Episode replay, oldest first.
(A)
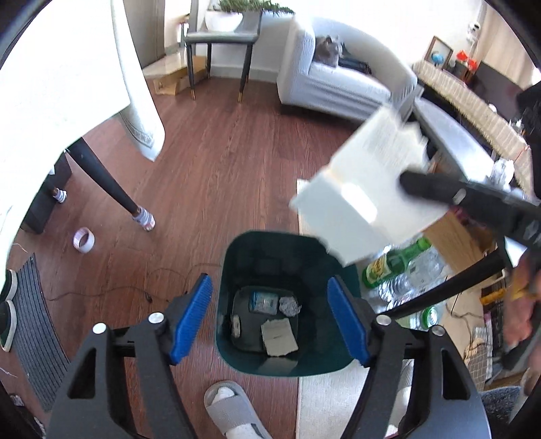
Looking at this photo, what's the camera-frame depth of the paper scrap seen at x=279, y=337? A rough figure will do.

46 cm

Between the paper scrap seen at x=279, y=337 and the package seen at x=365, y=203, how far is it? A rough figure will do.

45 cm

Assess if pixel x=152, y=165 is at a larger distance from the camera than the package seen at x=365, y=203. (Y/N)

Y

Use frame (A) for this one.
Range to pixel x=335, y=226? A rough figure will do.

15 cm

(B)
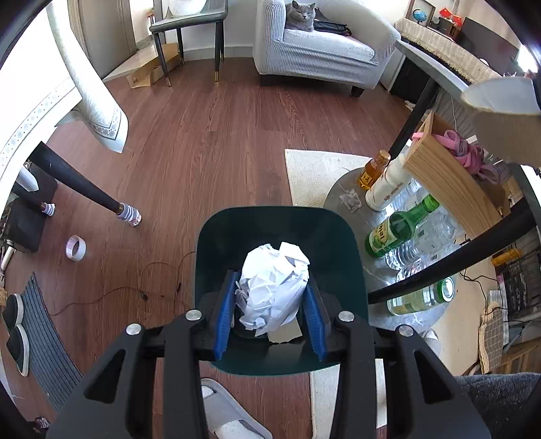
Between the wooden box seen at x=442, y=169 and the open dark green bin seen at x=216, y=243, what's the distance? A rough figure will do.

37 cm

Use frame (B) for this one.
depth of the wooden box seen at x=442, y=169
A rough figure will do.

21 cm

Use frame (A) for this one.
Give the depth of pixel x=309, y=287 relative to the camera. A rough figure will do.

48 cm

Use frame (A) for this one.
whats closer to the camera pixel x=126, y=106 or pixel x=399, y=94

Pixel x=126, y=106

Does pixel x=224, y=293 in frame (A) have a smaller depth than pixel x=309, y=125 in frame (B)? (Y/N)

Y

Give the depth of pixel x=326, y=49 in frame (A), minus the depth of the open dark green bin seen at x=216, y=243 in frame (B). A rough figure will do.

35 cm

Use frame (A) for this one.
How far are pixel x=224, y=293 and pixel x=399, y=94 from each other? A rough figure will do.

122 cm

